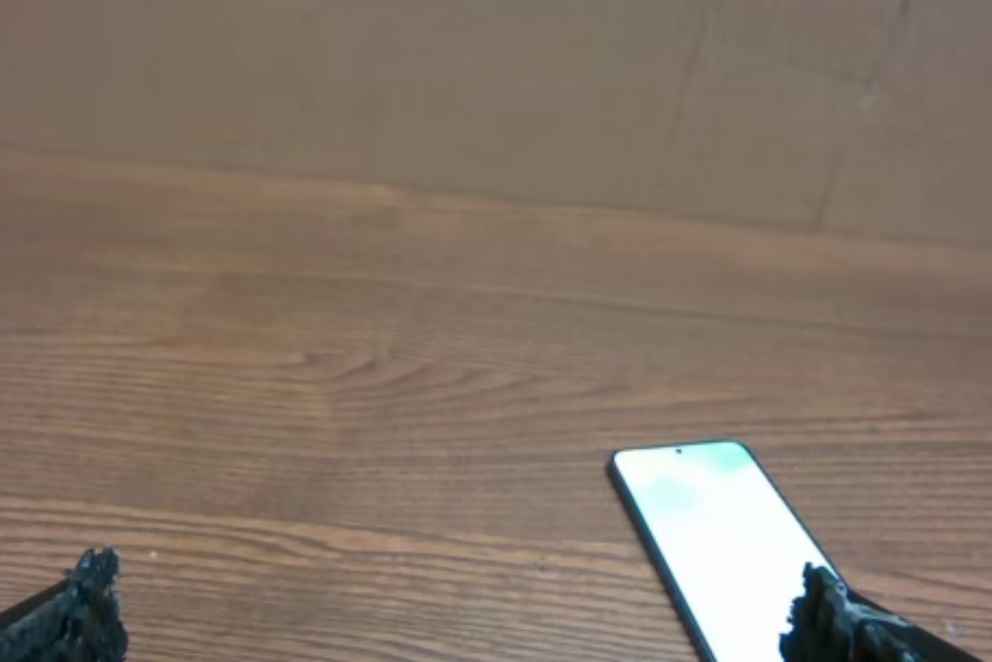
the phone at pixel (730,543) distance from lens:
0.307 m
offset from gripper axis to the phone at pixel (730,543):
0.117 m to the right and 0.134 m down
